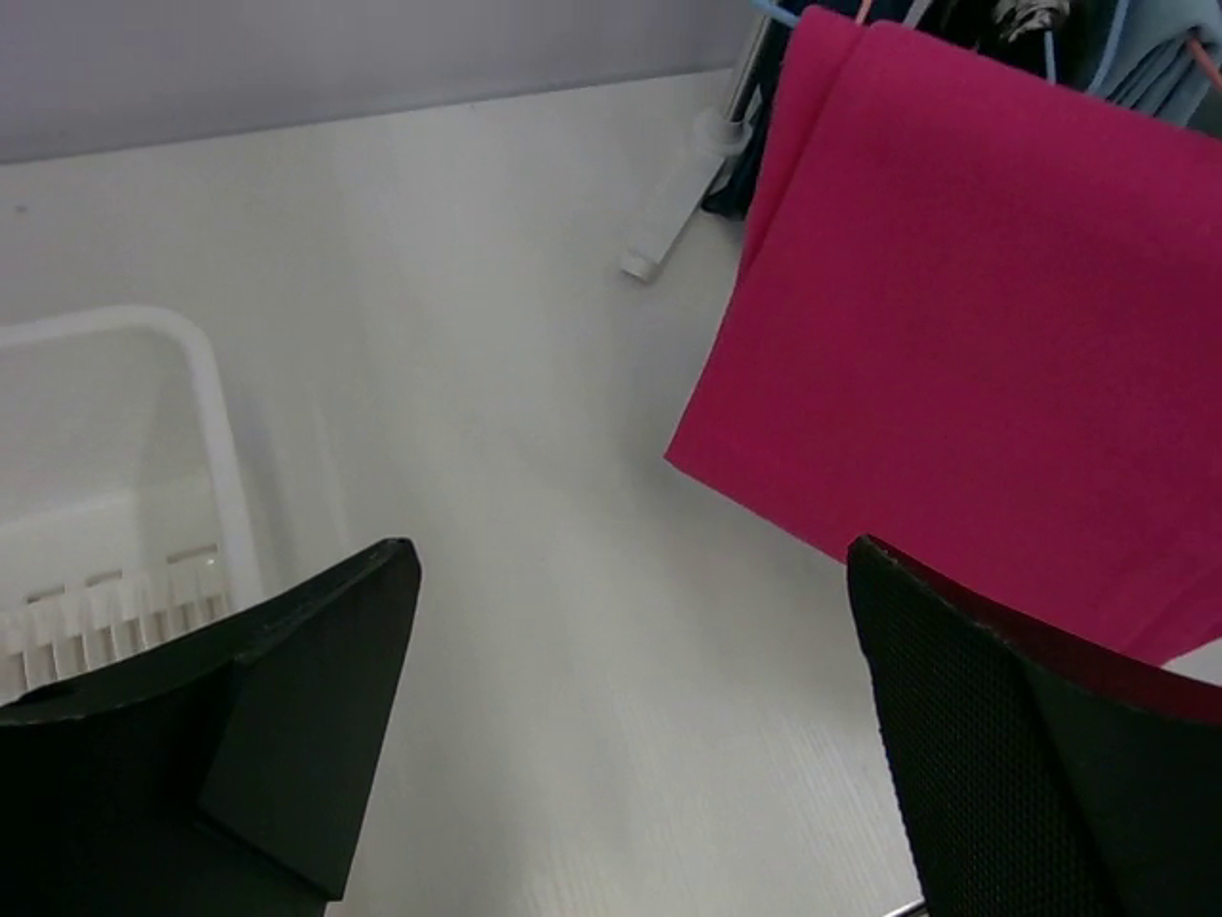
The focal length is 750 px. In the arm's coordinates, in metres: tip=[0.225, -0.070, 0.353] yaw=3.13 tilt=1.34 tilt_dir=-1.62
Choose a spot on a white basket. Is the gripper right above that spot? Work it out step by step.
White basket: pixel (125, 520)
Spot straight below the gripper: (555, 740)
Gap right in the picture ~ -0.274 m
Gap up in the picture ~ 0.120 m
Picture right, in the arm's axes = (cos(yaw), sin(yaw)) = (cos(3.13), sin(3.13)) = (-1.000, 0.012)
Picture up, in the arm's axes = (-sin(yaw), cos(yaw)) = (-0.012, -1.000)
Move = gap right * picture right + gap up * picture up = -0.274 * (-1.000, 0.012) + 0.120 * (-0.012, -1.000) = (0.273, -0.123) m
Target = tip + move = (0.225, -0.070) + (0.273, -0.123) = (0.498, -0.193) m
Length of the move = sqrt(0.273**2 + (-0.123)**2) = 0.299 m
Lined up (within 0.02 m)? 0.299 >= 0.02, so no
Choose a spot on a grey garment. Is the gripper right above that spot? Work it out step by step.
Grey garment: pixel (1142, 71)
Spot straight below the gripper: (555, 740)
Gap right in the picture ~ 0.288 m
Gap up in the picture ~ 0.313 m
Picture right, in the arm's axes = (cos(yaw), sin(yaw)) = (cos(3.13), sin(3.13)) = (-1.000, 0.012)
Picture up, in the arm's axes = (-sin(yaw), cos(yaw)) = (-0.012, -1.000)
Move = gap right * picture right + gap up * picture up = 0.288 * (-1.000, 0.012) + 0.313 * (-0.012, -1.000) = (-0.292, -0.310) m
Target = tip + move = (0.225, -0.070) + (-0.292, -0.310) = (-0.067, -0.380) m
Length of the move = sqrt((-0.292)**2 + (-0.310)**2) = 0.426 m
Lined up (within 0.02 m)? 0.426 >= 0.02, so no
